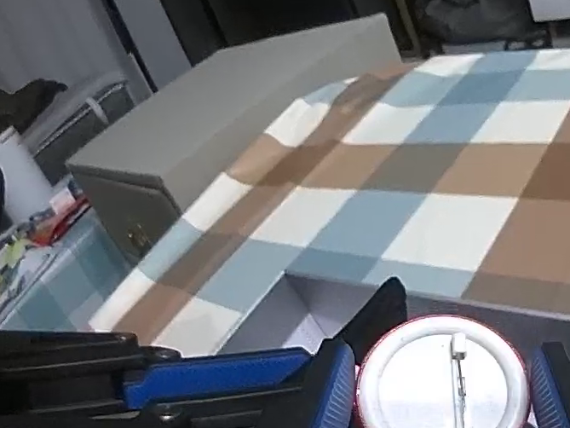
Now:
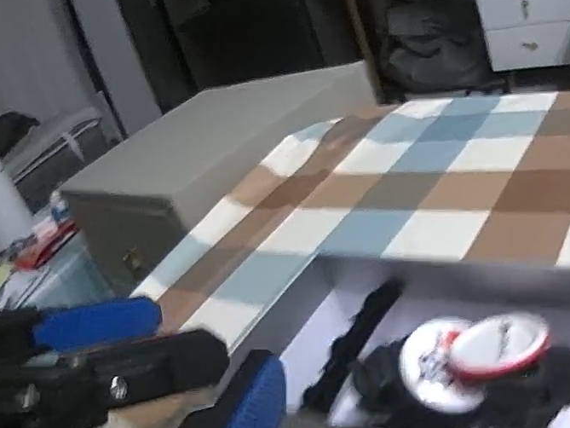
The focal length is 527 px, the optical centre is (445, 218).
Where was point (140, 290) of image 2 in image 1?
[127, 283]
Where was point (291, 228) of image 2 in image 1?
[288, 213]
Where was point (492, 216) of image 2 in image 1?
[520, 203]
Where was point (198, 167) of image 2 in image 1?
[195, 140]
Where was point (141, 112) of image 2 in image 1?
[171, 71]
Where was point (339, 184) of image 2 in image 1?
[347, 158]
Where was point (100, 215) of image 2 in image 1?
[103, 191]
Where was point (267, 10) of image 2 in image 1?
out of view
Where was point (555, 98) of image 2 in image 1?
out of view
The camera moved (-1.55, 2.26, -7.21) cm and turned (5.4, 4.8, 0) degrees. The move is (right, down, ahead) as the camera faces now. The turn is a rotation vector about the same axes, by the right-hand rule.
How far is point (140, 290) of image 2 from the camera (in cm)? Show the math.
In image 1: (127, 283)
Lens distortion: too large to triangulate
Depth ≈ 40.9 cm
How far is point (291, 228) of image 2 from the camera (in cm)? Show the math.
In image 1: (288, 213)
Lens distortion: small
Corrected for the turn = (288, 213) rotated by (-5.4, -4.8, 0) degrees = (238, 263)
Parallax in x = 238 - 291 = -53 px
Pixels from centre = 238 - 445 = -207 px
Depth = (focal length · move right - pixels from centre · move ahead) / parallax = (527 · (-1.55) - (-207) · (-7.21)) / (-53) = (-816.85 - 1492.47) / (-53) = -2309.32 / (-53) = 43.6 cm
